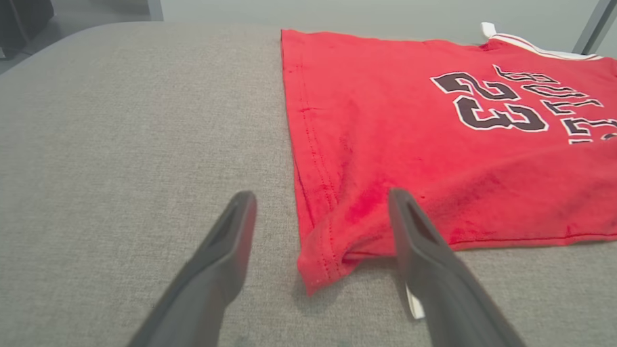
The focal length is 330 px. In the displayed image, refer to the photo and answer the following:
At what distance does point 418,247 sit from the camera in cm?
8.0

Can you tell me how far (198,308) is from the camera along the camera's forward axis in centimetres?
7.1

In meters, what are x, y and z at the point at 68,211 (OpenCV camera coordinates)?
(-0.138, 0.022, 0.198)

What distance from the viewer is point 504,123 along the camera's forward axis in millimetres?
262

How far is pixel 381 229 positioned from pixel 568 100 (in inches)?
10.79

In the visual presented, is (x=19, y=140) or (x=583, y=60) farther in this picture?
(x=583, y=60)

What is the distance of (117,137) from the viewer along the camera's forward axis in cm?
24.3

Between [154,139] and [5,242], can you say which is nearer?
[5,242]

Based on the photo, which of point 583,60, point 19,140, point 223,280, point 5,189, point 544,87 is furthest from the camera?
point 583,60

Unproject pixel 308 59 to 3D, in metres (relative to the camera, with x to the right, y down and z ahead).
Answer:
(0.000, -0.118, 0.340)

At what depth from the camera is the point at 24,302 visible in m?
0.163

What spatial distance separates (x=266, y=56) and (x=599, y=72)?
15.31 inches

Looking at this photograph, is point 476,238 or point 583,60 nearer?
point 476,238

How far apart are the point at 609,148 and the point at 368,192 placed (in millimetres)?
185

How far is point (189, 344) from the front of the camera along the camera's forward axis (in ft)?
0.215

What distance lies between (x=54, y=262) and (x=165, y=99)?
0.150 metres

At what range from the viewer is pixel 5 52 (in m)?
1.032

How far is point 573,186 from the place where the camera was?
0.638 ft

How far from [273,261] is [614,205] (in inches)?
8.23

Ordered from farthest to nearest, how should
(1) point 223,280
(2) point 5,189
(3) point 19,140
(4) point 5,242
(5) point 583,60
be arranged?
(5) point 583,60, (3) point 19,140, (2) point 5,189, (4) point 5,242, (1) point 223,280

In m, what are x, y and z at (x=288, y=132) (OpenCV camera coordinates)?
(-0.015, -0.031, 0.252)

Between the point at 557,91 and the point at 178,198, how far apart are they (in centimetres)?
36.0

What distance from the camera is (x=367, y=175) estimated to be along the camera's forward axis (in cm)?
20.7
